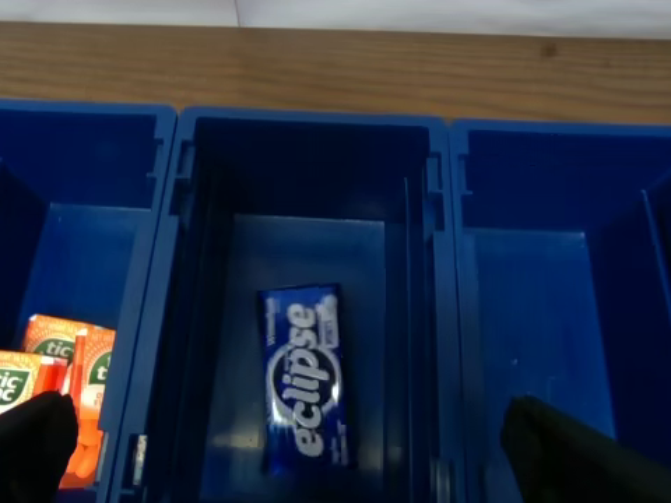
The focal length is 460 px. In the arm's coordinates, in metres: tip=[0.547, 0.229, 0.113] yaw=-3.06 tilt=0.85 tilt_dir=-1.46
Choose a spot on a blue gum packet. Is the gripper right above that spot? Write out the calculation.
Blue gum packet: at (304, 380)
Where the gripper would land: (303, 409)
Gap right in the image ≈ 0.000 m
Gap up in the image ≈ 0.011 m
Image right, in the arm's axes = (cos(yaw), sin(yaw)) = (cos(-3.06), sin(-3.06)) = (-0.997, -0.082)
Image up, in the arm's axes = (-sin(yaw), cos(yaw)) = (0.082, -0.997)
Move = gap right × image right + gap up × image up = 0.000 × (-0.997, -0.082) + 0.011 × (0.082, -0.997) = (0.001, -0.011) m
Target = tip + move = (0.547, 0.229) + (0.001, -0.011) = (0.548, 0.218) m
Distance to move = √(0.001² + (-0.011)²) = 0.011 m
Lined up (within 0.02 m)? 0.011 < 0.02, so yes
